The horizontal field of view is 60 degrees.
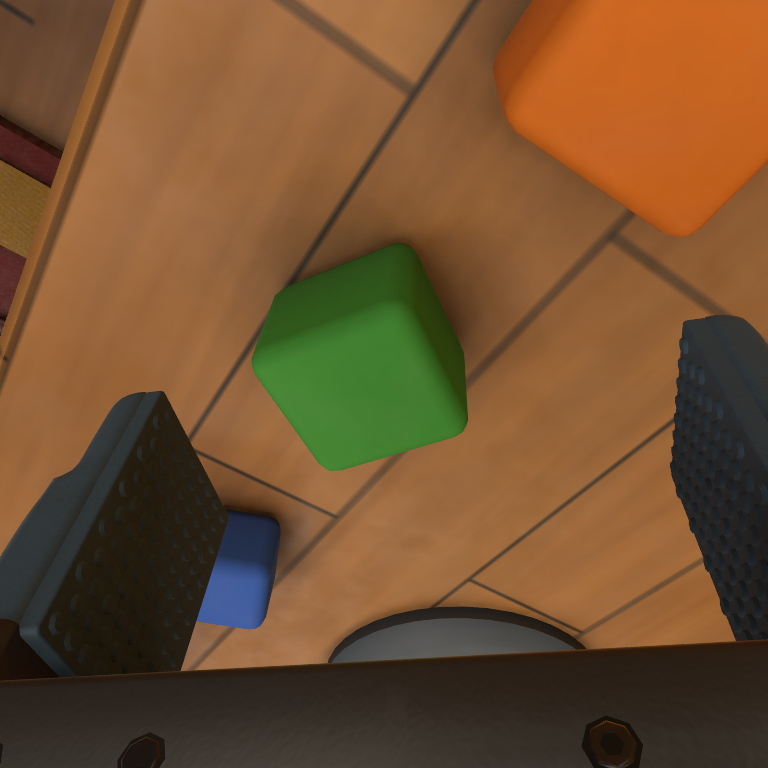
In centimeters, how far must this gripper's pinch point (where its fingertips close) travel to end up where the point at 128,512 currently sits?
5.6

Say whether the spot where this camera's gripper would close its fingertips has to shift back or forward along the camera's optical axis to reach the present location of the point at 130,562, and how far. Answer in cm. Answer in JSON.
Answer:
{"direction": "back", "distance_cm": 2.2}

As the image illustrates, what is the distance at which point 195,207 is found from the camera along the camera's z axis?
0.253m

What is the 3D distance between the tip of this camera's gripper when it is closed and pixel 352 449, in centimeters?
12.3

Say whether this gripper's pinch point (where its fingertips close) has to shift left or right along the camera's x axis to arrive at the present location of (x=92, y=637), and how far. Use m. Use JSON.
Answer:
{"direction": "left", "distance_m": 0.051}

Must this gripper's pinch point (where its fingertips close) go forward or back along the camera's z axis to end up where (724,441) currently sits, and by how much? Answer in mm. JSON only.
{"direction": "back", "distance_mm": 35}

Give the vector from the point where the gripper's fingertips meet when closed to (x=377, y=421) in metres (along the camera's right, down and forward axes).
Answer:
(-0.010, 0.004, 0.111)

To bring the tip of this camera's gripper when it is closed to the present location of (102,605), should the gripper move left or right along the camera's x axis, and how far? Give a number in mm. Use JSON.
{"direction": "left", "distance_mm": 51}

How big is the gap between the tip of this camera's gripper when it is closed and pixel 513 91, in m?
0.098

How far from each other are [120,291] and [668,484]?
273 mm

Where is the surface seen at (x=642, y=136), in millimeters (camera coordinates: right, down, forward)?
(67, -64, 171)

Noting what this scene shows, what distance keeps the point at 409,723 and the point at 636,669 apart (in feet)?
0.070

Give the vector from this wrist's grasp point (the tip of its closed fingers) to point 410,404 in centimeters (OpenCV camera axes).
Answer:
(0.2, -0.2, 10.5)

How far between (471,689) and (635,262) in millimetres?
227

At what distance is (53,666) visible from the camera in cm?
9.2

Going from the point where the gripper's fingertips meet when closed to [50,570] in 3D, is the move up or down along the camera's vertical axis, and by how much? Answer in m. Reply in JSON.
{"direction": "down", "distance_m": 0.017}

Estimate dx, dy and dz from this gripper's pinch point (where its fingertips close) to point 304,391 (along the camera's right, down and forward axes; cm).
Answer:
(-3.6, -0.7, 10.4)

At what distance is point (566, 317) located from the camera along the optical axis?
10.75 inches

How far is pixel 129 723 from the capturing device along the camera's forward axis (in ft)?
0.216

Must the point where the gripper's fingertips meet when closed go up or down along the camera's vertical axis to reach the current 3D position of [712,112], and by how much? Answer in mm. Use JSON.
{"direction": "up", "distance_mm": 78}
